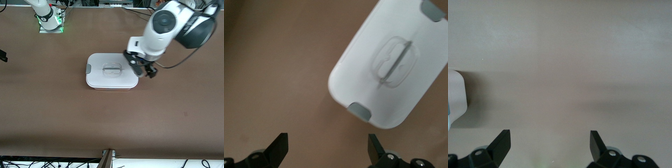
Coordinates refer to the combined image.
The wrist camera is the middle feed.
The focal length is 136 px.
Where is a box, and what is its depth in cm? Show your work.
Position in the image: (364, 69)
Opposite edges: (356, 33), (431, 85)
Apparent size = √((431 − 356)² + (85 − 33)²) = 91 px
Real size ≈ 24.2 cm
Distance = focal length × real size / apparent size = 136 × 24.2 / 91 = 36.2 cm
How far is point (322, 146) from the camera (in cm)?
52.7
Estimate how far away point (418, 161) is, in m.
0.098
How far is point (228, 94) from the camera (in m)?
0.485
